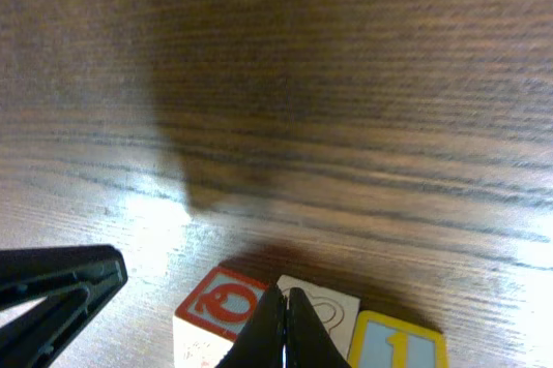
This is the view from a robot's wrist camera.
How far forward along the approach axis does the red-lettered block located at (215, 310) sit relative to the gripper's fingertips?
~0.019 m
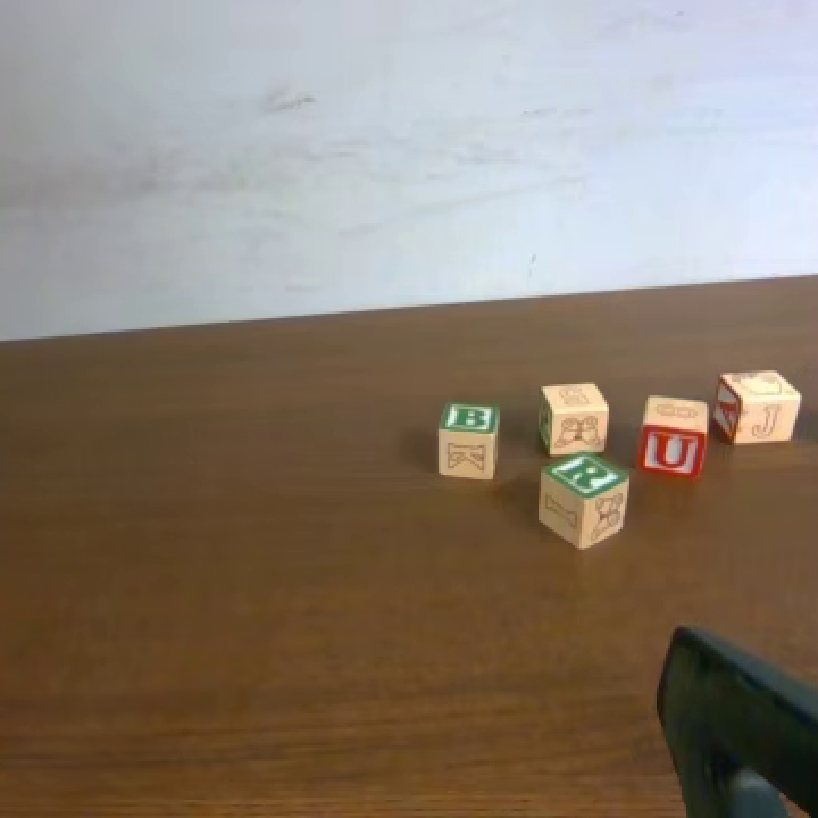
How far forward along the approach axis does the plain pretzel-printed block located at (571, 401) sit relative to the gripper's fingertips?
~0.298 m
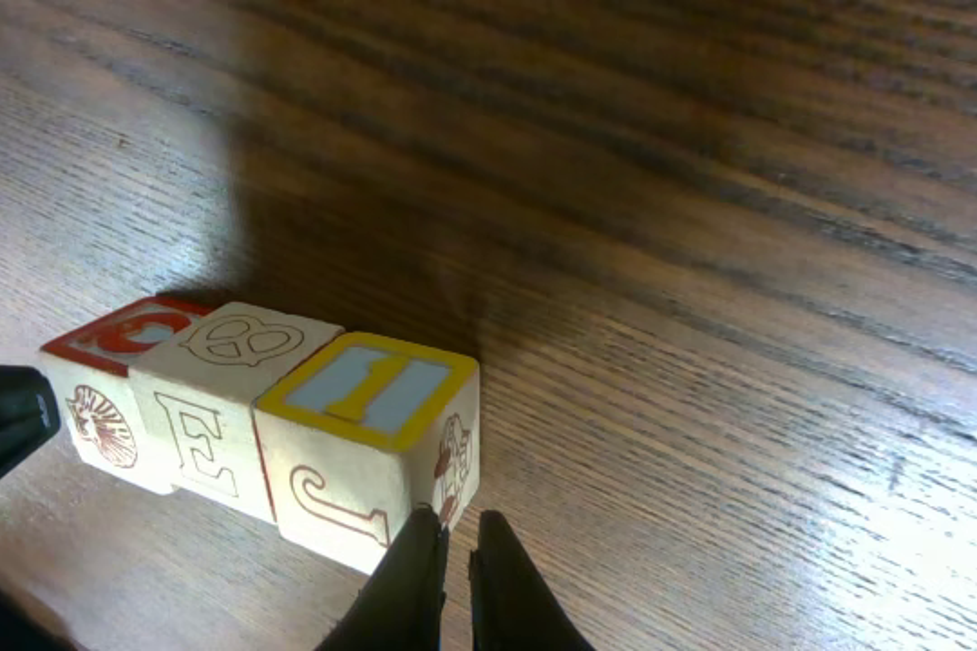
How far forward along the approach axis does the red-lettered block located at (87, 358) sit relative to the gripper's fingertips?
~0.033 m
